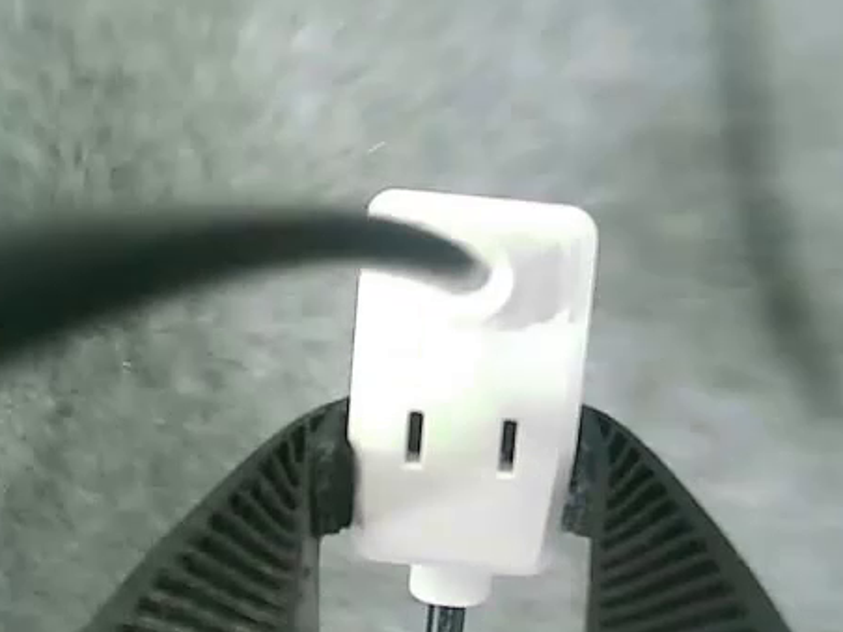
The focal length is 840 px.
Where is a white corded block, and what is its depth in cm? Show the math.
Pixel: (467, 381)
Edges: (350, 390), (578, 413)
Span in pixels = sqrt((578 - 350)^2 + (413 - 390)^2) = 229 px
Real span ≈ 3.3 cm
Depth = focal length * real span / span in pixels = 840 * 3.3 / 229 = 12.1 cm
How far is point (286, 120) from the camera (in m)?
0.195
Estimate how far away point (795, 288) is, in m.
0.194
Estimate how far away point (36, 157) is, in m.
0.200
